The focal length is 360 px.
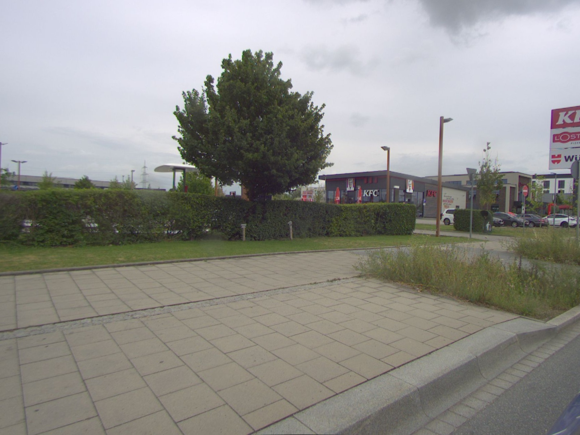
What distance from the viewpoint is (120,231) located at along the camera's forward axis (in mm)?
10185

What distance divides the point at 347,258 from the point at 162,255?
13.8 feet

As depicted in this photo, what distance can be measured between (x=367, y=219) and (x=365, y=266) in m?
9.15

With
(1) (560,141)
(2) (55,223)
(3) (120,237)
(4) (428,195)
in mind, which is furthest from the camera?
(1) (560,141)

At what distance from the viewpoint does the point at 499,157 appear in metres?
23.5

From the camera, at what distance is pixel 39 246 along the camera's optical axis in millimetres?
8870

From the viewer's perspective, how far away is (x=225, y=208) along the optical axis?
38.5 feet

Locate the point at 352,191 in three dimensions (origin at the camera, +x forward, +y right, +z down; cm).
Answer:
(5891, 1028, -412)

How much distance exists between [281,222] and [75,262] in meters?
7.41

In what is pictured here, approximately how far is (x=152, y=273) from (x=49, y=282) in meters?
1.45

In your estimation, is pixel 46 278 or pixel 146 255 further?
pixel 146 255

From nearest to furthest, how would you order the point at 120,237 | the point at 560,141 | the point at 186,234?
1. the point at 120,237
2. the point at 186,234
3. the point at 560,141

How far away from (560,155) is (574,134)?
12.8 ft

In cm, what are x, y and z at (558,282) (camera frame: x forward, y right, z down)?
(645, 493, 114)

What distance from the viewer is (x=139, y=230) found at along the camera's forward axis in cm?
1044

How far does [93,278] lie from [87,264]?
999mm

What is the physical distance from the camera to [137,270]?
6417 millimetres

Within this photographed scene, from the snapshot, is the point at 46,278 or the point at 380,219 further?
the point at 380,219

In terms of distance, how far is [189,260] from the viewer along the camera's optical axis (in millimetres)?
7457

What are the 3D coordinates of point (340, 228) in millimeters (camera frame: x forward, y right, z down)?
(15322, 2182, 435)

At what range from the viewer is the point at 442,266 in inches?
244

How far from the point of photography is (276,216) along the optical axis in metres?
12.8

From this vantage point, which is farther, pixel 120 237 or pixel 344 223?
pixel 344 223
